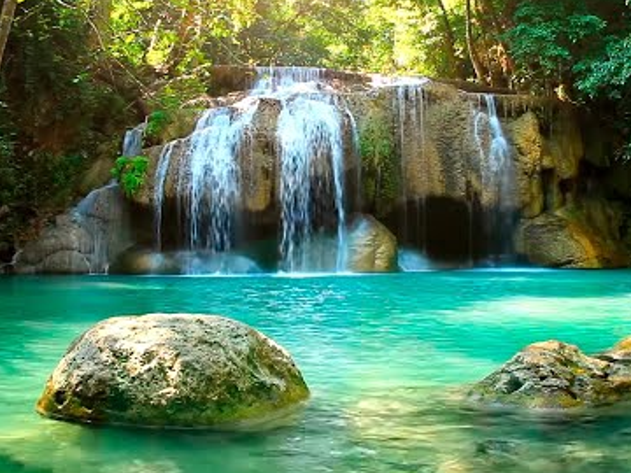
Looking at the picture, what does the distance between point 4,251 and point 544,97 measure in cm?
1198

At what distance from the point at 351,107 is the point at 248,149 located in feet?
8.30

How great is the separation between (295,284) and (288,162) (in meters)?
3.94

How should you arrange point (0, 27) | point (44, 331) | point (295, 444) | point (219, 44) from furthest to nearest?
1. point (219, 44)
2. point (0, 27)
3. point (44, 331)
4. point (295, 444)

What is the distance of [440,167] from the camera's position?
1781 cm

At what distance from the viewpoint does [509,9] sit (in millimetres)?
23084

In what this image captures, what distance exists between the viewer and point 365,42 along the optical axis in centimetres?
2788

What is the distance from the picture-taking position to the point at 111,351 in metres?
4.86

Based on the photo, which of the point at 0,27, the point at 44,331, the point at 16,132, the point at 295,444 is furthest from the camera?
the point at 16,132

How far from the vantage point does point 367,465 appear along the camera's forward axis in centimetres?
394

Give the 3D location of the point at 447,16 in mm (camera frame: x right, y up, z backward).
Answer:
(3967, 6589, -25144)

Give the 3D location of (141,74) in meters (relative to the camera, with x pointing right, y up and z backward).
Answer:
(-4.05, 3.76, -19.47)

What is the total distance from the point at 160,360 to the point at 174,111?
40.7 ft

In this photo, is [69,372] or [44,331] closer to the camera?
[69,372]

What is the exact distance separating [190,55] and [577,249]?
10.7 meters

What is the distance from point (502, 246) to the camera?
18.1 metres

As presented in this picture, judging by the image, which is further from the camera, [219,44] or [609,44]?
[219,44]

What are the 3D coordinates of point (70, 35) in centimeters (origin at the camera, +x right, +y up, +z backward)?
(-528, 433, -1803)

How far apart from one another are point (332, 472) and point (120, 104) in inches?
624

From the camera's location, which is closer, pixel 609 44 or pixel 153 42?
pixel 153 42

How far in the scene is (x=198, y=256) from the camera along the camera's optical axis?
16.3 m

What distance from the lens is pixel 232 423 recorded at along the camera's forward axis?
4.61 metres

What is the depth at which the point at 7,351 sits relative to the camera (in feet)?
23.6
